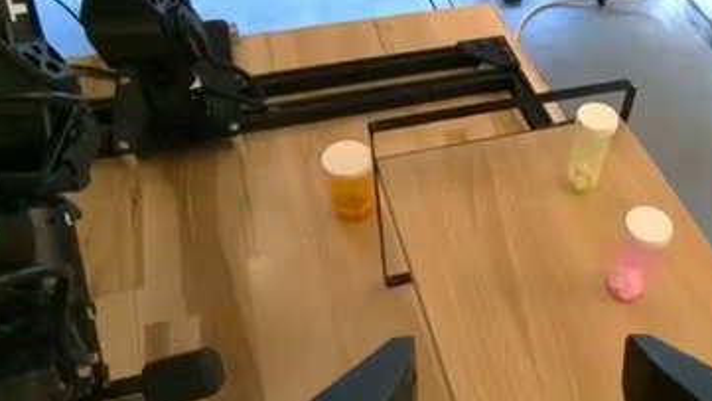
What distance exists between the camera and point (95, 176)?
69.7cm

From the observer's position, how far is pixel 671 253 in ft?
1.29

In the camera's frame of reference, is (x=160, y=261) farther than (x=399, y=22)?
No

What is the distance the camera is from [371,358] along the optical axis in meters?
0.10

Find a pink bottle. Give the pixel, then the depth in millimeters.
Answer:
[636, 253], 335 millimeters

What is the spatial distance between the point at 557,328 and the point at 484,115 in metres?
0.40

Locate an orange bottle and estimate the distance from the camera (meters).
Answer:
(348, 178), 0.589 meters

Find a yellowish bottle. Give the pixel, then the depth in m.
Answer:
(592, 147), 0.403 m

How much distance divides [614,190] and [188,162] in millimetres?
440

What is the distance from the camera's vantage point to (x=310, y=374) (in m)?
0.52

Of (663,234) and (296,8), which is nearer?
(663,234)

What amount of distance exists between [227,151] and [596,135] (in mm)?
422

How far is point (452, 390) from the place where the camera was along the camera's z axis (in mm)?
343

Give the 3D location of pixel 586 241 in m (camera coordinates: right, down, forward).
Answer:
(0.151, 0.027, 0.404)

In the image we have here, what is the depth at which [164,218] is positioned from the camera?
2.133ft

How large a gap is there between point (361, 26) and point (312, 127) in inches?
7.85

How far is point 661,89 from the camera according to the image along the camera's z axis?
6.752 feet

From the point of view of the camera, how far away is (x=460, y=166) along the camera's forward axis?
1.509ft

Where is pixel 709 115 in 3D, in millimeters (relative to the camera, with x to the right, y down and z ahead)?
(1146, -283, 1956)

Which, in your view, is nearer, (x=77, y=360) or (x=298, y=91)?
(x=77, y=360)
